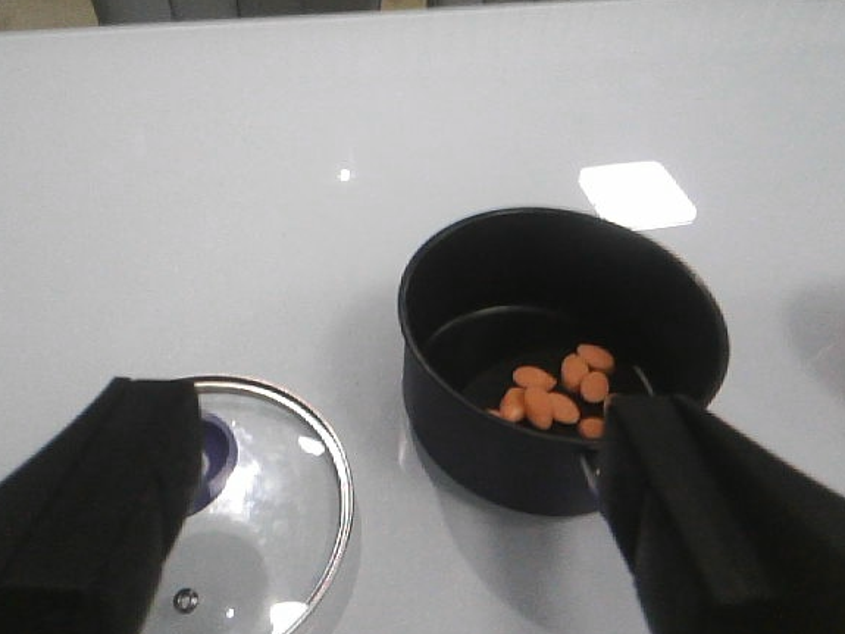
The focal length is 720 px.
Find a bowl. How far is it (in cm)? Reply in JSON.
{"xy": [509, 289], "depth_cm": 47.2}
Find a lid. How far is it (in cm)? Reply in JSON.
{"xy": [253, 561], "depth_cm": 36.5}
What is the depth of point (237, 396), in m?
0.435
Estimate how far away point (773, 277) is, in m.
0.523
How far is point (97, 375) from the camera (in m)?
0.442
